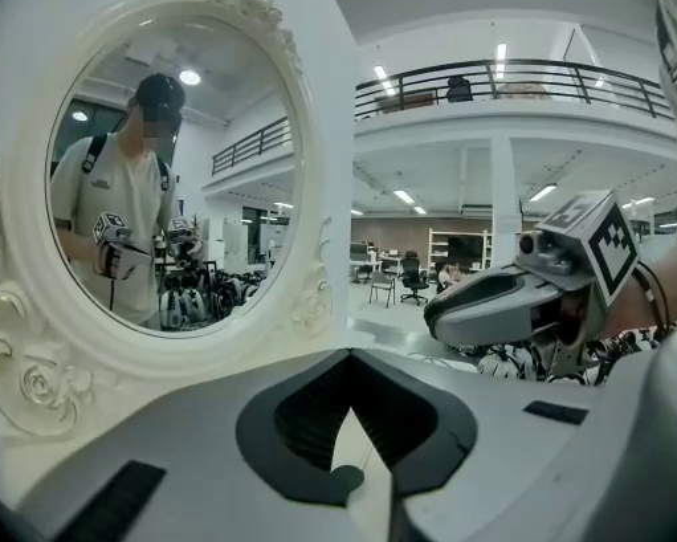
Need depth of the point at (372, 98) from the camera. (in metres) Roughly 2.5 metres.
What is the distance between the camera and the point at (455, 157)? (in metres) About 2.4 metres.
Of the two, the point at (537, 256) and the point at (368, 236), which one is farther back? the point at (368, 236)
